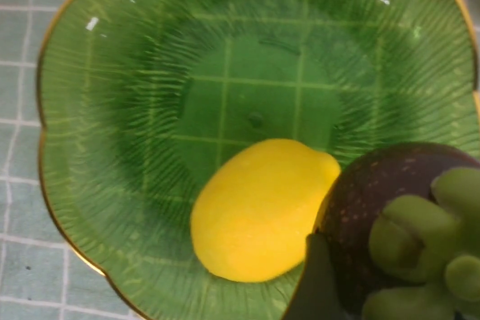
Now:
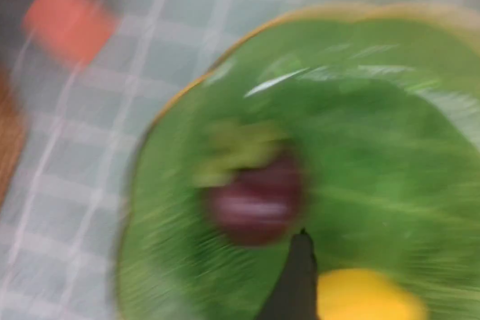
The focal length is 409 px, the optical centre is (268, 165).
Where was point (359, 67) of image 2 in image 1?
out of view
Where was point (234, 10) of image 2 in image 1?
out of view
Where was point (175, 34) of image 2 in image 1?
out of view
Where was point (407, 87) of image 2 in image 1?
out of view
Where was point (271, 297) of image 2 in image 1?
on the gripper
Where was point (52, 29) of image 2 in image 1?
out of view
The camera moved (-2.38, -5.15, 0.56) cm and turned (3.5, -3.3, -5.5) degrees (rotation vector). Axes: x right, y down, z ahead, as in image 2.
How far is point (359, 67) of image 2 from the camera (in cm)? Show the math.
In image 1: out of view, so can't triangulate
Depth by eye ≈ 24.2 cm
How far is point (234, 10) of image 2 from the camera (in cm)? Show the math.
In image 1: out of view, so can't triangulate
Depth by eye ≈ 29.2 cm
